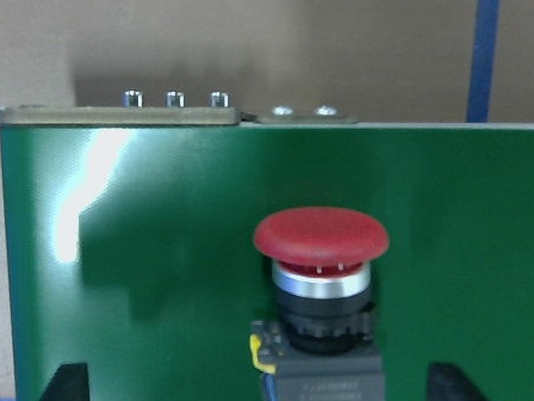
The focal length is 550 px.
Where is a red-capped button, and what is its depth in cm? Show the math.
Location: (305, 235)
Endpoints: (254, 236), (387, 236)
Apparent size = 387 - 254 = 133 px
Real size: about 4.4 cm
Distance = focal length * real size / apparent size = 550 * 4.4 / 133 = 18.2 cm
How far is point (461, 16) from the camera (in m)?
0.245
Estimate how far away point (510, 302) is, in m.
0.194
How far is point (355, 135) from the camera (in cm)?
18.2
